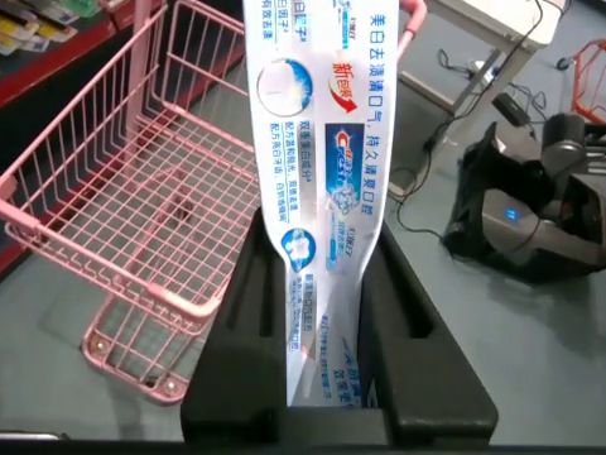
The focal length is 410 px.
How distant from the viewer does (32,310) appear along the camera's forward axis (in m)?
1.070

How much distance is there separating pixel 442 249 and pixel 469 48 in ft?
4.705

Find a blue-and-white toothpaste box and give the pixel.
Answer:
[318, 127]

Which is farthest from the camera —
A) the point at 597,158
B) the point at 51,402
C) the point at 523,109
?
the point at 523,109

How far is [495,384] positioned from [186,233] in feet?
3.639

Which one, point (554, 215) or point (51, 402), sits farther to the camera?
point (554, 215)

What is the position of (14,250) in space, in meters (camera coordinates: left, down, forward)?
(0.772, 0.062, 1.057)

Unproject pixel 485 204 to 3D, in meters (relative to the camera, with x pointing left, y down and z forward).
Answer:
(-0.586, -0.075, 1.394)

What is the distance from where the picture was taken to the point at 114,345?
3.363ft

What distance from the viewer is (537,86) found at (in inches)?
92.15

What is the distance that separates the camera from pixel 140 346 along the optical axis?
1.110 meters

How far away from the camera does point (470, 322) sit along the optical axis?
1.453m

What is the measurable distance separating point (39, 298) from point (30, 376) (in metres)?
0.200

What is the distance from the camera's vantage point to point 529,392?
4.621ft

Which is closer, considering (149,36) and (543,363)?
(149,36)

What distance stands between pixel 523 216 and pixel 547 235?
101mm

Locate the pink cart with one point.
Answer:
(116,191)

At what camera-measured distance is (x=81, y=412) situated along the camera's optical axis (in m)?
1.012

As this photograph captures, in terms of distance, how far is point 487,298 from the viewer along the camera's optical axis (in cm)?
152.1
